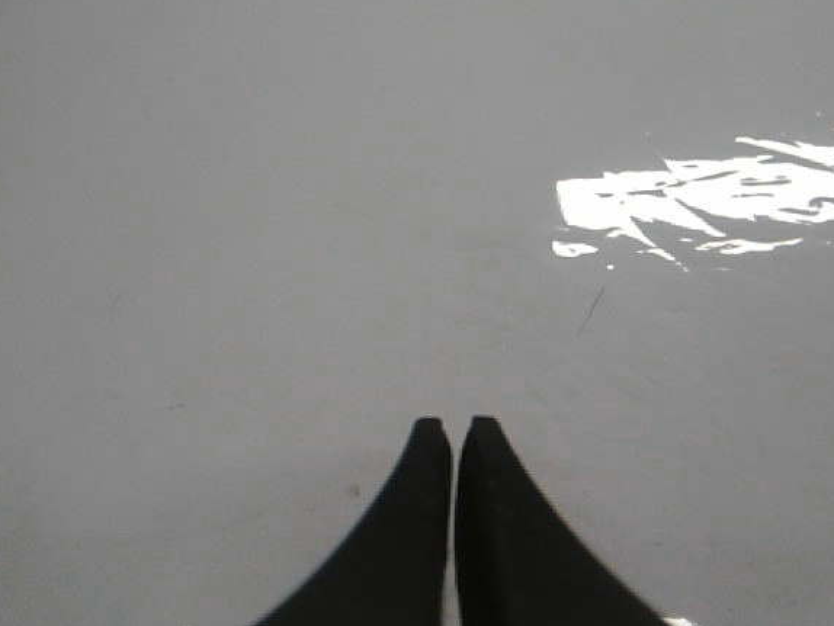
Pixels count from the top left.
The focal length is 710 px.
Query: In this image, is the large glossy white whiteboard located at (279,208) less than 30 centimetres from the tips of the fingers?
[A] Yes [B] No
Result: A
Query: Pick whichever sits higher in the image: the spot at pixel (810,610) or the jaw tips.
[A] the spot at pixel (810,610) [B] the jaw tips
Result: B
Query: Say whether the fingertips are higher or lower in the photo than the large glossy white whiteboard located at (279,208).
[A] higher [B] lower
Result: B
